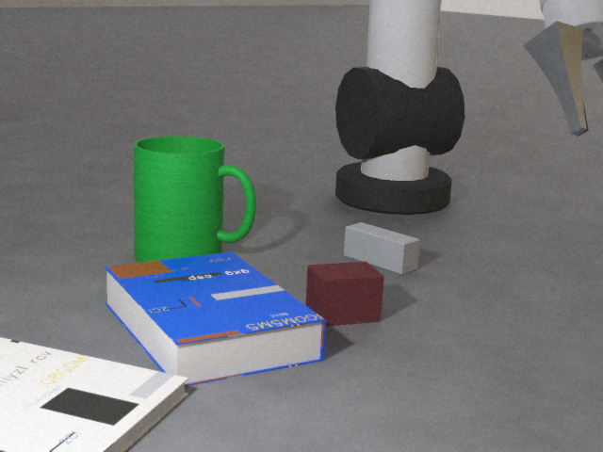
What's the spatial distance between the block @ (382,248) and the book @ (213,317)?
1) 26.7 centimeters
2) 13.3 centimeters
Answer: 1
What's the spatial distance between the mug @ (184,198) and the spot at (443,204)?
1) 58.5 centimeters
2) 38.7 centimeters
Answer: 2
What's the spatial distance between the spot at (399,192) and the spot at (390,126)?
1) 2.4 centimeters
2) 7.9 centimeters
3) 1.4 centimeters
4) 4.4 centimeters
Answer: 2
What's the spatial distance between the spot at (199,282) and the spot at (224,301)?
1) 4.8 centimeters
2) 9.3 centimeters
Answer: 1
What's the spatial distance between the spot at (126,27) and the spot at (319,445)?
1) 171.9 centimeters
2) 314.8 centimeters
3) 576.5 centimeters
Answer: 2
